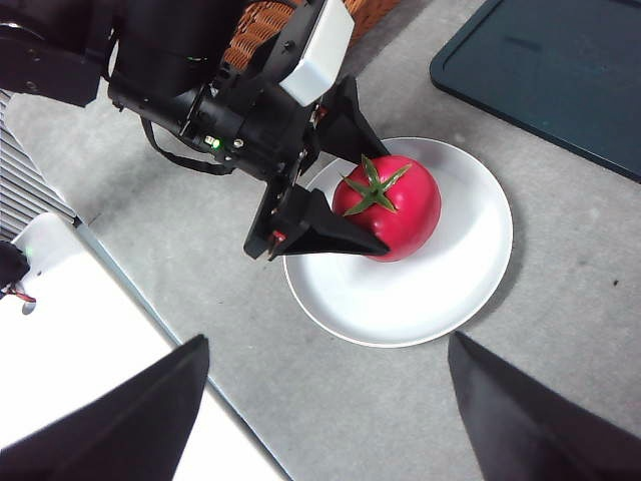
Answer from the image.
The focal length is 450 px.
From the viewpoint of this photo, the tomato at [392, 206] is 0.31 m away.
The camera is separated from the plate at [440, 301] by 0.34 m.
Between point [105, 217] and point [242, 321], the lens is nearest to point [242, 321].
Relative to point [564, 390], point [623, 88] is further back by 0.07 m.
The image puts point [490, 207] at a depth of 0.36 m.
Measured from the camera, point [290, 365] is 0.37 m away.
